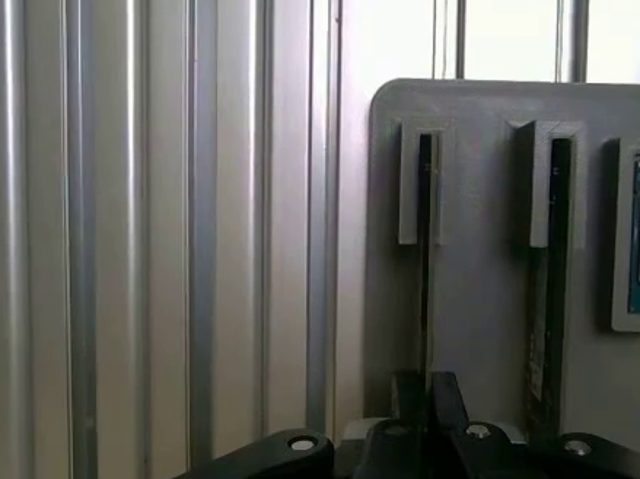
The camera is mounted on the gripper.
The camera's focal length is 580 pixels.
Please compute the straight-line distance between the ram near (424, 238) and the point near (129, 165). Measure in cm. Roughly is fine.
It comes to 10 cm.
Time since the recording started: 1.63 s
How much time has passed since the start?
1.63 s
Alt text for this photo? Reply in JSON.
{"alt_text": "A black gripper in front of a grey plate with slotted holders, beside ridged metal profiles"}
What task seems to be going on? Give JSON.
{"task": "using a gripper to pick up or place a thin part at a slotted holder"}
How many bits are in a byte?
Eight bits
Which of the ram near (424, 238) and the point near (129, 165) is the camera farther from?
The point near (129, 165), I'd say.
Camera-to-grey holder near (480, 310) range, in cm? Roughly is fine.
I'd say 18 cm.
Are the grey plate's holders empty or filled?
The holders have thin, dark, board-like items in them.
